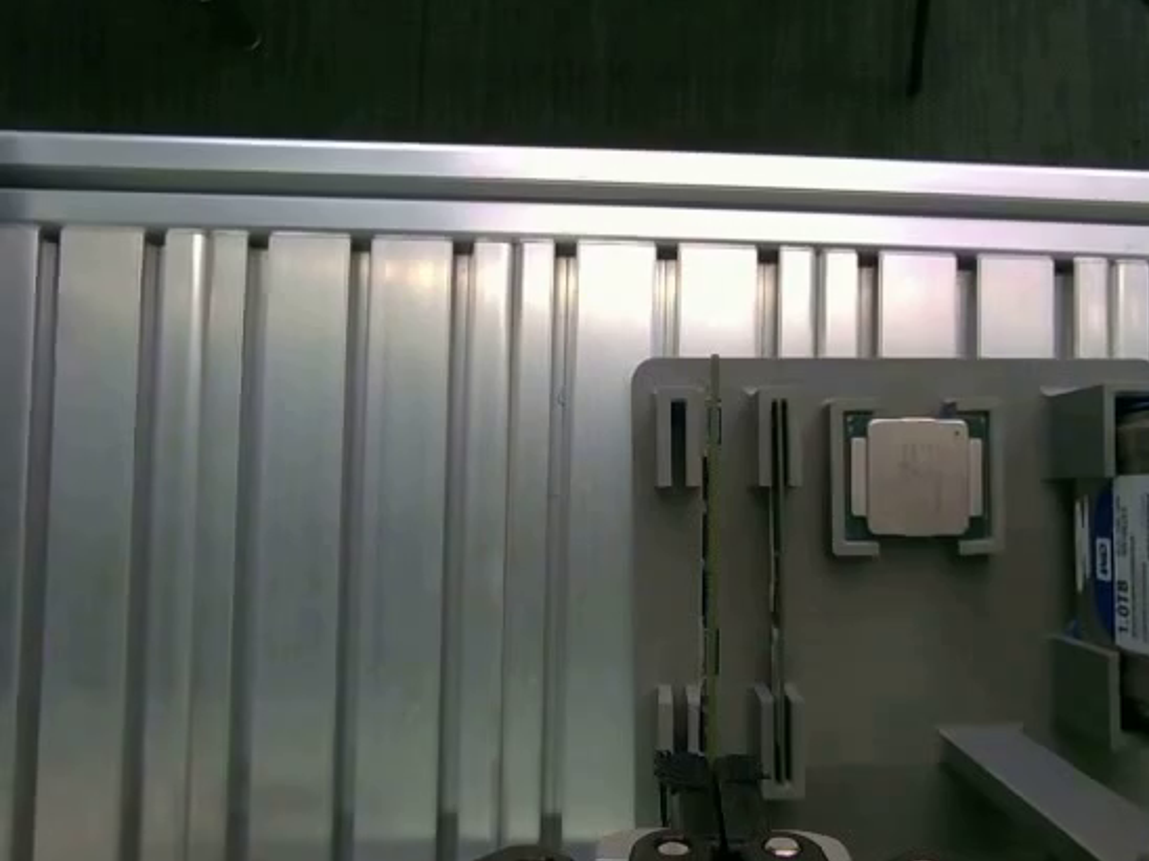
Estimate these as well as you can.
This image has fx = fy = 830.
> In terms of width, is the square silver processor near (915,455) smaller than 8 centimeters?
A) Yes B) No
A)
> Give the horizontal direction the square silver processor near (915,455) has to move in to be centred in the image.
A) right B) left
B)
